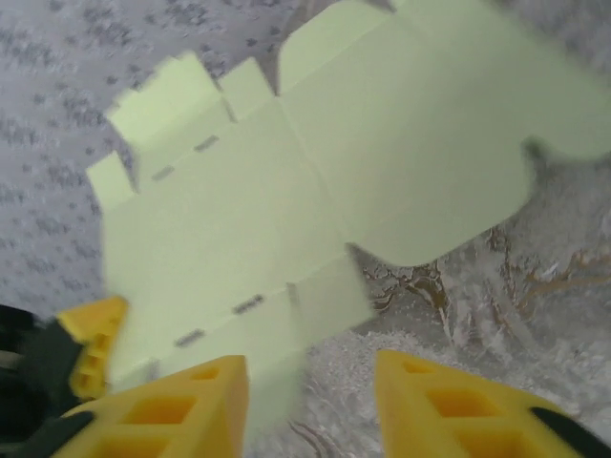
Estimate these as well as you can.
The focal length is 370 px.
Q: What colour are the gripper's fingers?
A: The gripper's fingers are yellow and black.
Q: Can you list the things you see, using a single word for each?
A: Cardboard, gripper, fabric, plastic
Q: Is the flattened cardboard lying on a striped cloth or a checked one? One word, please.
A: Neither; floral
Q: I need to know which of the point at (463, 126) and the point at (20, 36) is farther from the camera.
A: point at (20, 36)
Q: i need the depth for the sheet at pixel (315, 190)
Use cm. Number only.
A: 23.2
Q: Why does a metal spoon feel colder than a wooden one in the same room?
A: Metal conducts heat away from your hand faster than wood does.
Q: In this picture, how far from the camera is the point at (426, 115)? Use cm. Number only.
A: 21.8
